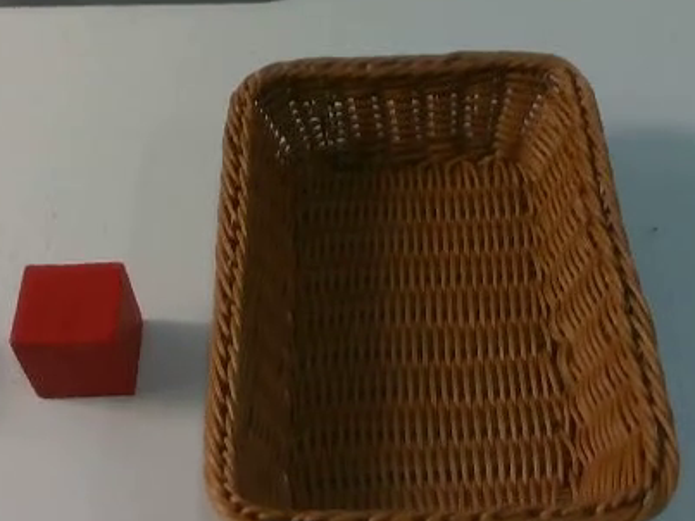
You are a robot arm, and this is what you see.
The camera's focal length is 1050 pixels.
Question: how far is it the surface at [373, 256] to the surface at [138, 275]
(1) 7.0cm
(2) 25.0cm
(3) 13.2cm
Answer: (3)

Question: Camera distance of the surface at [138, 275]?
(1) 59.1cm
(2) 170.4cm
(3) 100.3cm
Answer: (1)

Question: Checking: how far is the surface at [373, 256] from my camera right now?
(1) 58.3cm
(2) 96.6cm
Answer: (1)

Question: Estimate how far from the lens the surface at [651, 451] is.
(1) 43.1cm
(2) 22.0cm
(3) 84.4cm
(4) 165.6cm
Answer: (1)

